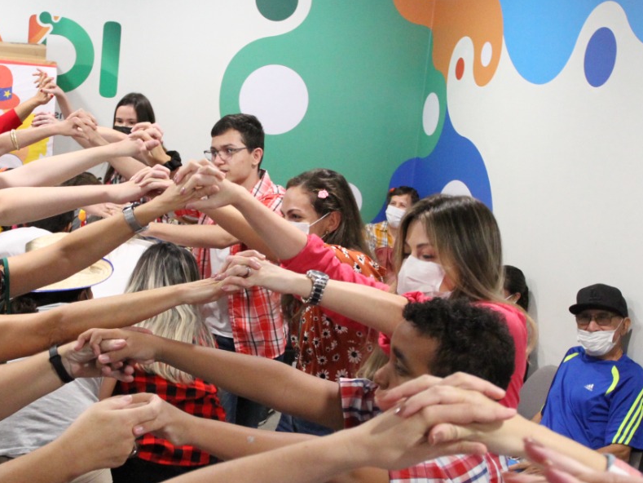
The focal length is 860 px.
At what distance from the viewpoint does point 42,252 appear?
2.42 metres

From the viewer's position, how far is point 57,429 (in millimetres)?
2342

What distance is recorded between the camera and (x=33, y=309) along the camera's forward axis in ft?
9.29

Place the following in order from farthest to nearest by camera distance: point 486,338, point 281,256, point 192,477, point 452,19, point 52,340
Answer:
point 452,19 → point 281,256 → point 52,340 → point 486,338 → point 192,477

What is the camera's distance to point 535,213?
16.9 feet

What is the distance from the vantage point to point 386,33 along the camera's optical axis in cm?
656

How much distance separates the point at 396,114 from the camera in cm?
667

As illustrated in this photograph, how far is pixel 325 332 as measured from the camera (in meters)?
2.88

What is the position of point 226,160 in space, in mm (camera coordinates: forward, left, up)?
(3805, 419, 354)

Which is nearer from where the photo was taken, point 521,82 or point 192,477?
point 192,477

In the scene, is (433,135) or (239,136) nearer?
(239,136)

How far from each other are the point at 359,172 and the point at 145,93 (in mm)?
1704

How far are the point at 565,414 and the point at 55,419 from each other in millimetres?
2589

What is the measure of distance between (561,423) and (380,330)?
215cm

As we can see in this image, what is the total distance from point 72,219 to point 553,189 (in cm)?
266

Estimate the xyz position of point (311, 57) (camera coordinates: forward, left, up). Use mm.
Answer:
(6393, 81, 1326)

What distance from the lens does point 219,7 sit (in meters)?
6.15

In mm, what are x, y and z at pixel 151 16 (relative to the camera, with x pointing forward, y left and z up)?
(6020, 1180, 1550)

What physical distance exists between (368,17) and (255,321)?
380 cm

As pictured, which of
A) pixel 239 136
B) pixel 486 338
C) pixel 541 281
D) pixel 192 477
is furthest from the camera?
pixel 541 281

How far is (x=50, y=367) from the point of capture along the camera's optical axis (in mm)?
1874

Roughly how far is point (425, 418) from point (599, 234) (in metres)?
3.66

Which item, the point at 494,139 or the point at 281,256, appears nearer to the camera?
the point at 281,256
